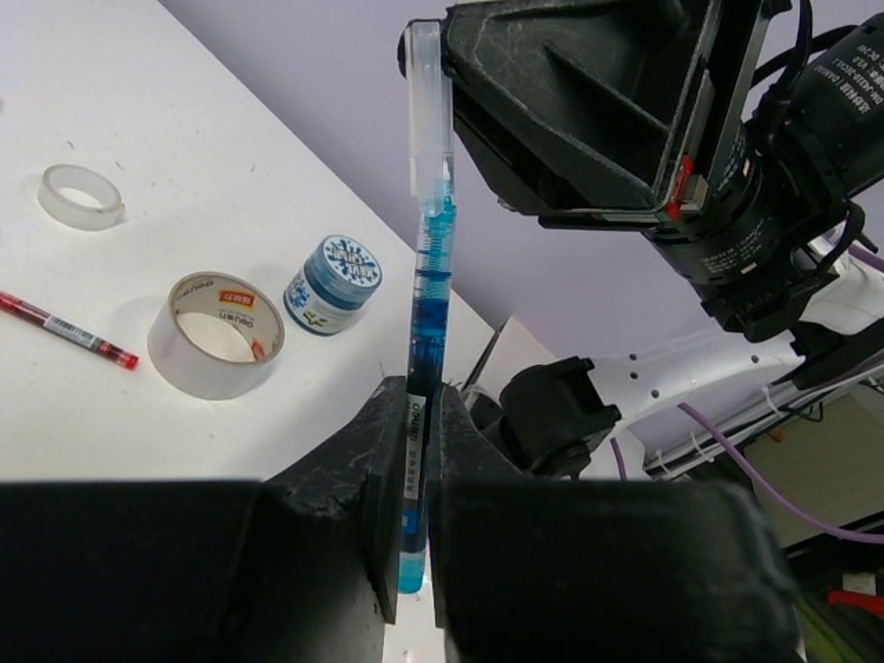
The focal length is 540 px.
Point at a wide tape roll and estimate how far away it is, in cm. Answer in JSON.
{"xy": [207, 376], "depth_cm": 36.9}
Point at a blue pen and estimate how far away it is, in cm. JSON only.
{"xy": [428, 83], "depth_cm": 13.1}
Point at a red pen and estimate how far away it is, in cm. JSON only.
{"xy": [10, 304], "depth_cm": 33.3}
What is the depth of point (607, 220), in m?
0.183
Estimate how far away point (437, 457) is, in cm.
9.3
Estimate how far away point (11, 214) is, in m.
0.375
